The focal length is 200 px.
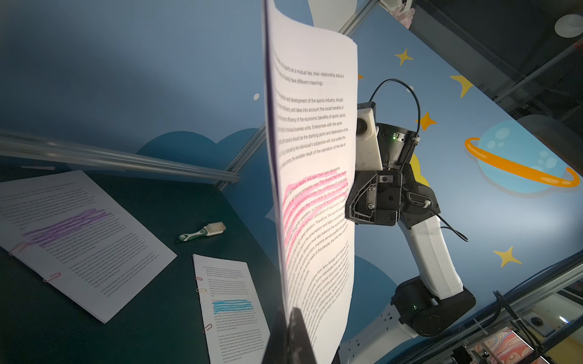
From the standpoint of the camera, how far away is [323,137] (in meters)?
0.17

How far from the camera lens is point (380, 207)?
271mm

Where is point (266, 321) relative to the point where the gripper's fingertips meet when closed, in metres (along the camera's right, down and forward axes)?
(-0.064, 0.294, 0.517)

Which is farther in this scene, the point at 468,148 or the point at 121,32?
the point at 468,148

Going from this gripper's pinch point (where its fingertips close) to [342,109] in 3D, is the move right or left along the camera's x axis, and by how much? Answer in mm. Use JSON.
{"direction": "right", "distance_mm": 50}

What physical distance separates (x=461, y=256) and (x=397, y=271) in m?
0.21

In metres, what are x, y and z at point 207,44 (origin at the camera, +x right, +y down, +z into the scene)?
(-0.187, -0.337, 0.476)

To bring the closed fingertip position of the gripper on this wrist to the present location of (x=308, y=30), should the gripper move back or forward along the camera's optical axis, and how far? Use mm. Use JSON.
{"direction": "forward", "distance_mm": 36}

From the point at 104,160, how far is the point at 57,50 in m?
0.20

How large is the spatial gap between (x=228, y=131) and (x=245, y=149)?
15.0 cm

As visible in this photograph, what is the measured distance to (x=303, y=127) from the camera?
140 mm

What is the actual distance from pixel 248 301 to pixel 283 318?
0.59 m

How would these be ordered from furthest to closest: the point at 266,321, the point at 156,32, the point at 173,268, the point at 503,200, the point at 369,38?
the point at 369,38
the point at 503,200
the point at 266,321
the point at 173,268
the point at 156,32

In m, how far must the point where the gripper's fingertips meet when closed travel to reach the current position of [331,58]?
0.17

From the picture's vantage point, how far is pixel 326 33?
14.9 centimetres

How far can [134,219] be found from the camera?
0.51 m

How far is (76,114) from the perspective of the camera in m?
0.41

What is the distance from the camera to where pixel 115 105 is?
17.39 inches

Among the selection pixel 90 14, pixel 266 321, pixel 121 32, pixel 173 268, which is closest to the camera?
pixel 90 14

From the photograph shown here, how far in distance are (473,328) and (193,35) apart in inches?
43.84

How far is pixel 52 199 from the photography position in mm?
402

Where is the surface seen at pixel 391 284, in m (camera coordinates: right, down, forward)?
(0.386, 0.299, 0.761)

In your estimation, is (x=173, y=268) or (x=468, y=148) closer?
(x=173, y=268)

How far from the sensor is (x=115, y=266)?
0.41 metres

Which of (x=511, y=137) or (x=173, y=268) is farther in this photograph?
(x=511, y=137)

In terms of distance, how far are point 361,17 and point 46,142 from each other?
96.4 cm

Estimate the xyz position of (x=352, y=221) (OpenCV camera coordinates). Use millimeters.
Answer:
(79, 27, 249)
